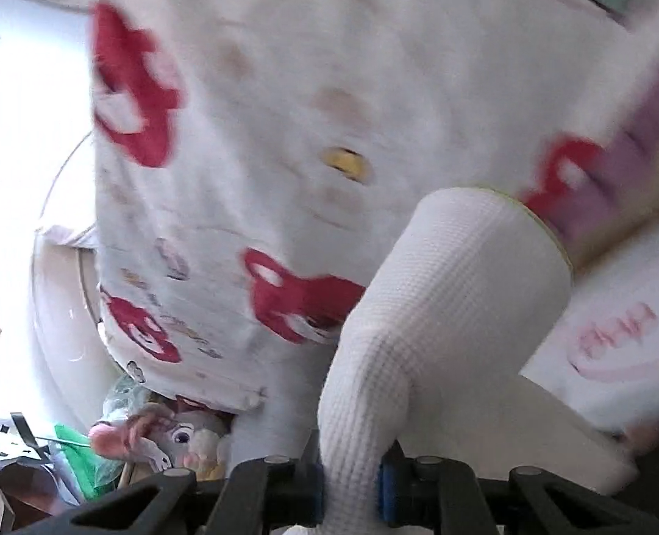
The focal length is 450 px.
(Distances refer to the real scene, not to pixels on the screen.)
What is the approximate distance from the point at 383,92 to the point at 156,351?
32.61 inches

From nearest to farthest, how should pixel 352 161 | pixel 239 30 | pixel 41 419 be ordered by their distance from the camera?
pixel 239 30
pixel 352 161
pixel 41 419

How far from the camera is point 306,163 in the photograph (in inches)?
16.72

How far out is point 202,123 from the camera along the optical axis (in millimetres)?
424

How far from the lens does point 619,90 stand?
267 mm

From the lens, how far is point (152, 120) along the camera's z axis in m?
0.46

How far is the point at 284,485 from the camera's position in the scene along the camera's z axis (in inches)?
3.42

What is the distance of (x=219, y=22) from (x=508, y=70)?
0.754 feet

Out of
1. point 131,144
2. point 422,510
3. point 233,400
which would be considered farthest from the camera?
point 233,400

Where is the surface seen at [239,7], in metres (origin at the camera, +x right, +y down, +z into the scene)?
(-0.072, -0.211, 0.316)

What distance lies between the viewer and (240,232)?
531 millimetres

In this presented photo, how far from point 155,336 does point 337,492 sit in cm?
87.8

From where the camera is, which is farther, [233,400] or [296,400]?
[233,400]

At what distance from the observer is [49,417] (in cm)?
117.8

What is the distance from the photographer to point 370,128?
37.5cm

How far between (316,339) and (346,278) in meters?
0.13

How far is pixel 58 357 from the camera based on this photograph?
4.124ft

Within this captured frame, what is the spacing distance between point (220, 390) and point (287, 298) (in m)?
0.44

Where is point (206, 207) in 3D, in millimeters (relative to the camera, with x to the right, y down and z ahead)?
(-144, -73, 520)

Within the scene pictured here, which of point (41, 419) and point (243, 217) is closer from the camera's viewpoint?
point (243, 217)

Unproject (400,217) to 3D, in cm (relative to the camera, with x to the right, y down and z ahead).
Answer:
(7.0, -5.0, 44.6)

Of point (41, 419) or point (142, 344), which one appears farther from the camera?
point (41, 419)

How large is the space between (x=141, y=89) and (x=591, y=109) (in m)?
0.42
